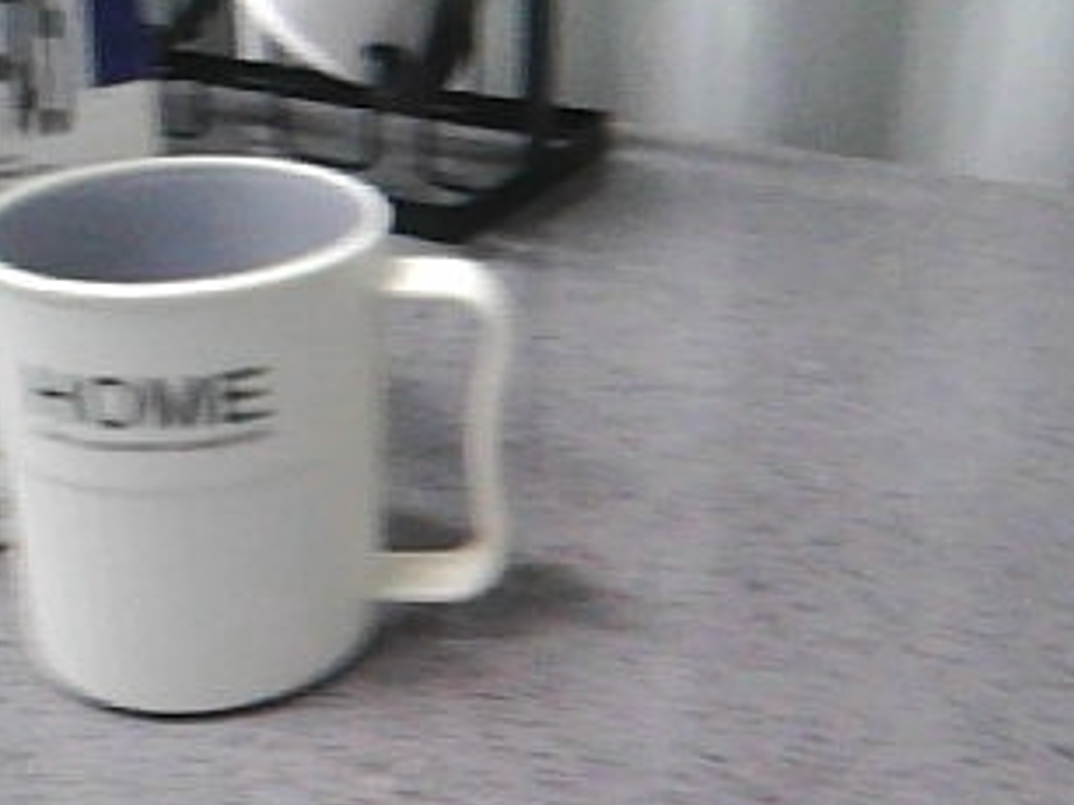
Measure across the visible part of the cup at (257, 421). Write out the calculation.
Actual size ≈ 11.1 cm
Edges: (206, 158), (308, 684)
Size in the image = √((308 − 206)² + (684 − 158)²) = 536 px
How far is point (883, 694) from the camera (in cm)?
36.6
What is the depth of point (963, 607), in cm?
39.7
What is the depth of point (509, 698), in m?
0.365
